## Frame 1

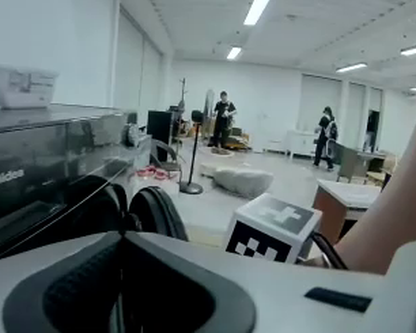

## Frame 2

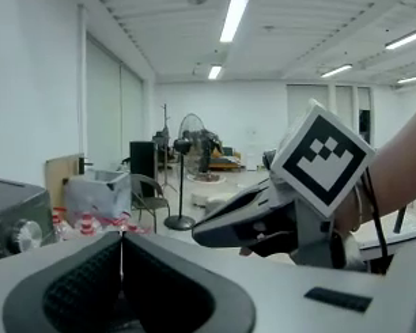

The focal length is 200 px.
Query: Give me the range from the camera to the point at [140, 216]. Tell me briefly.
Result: 2.66m, roughly.
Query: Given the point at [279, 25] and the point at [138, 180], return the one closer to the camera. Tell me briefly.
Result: The point at [138, 180], by the look of it.
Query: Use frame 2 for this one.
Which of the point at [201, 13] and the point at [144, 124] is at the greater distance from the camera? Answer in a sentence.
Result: That would be the point at [144, 124].
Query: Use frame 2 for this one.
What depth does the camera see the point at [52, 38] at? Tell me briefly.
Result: 1.17m or so.
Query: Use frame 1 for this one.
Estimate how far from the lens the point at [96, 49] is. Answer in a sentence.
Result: The point at [96, 49] sits about 1.57m away.
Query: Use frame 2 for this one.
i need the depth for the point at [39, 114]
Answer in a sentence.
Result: The point at [39, 114] sits about 1.17m away.
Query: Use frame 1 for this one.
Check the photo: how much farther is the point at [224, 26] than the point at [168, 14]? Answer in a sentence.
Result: The point at [224, 26] sits 0.51m further back.
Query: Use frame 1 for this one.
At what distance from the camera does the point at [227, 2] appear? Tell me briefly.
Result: Looks like 2.74m.
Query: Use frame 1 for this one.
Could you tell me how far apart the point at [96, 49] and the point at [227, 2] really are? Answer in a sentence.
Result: I get 2.34m.
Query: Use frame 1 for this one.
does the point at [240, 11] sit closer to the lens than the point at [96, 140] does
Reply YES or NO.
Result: NO
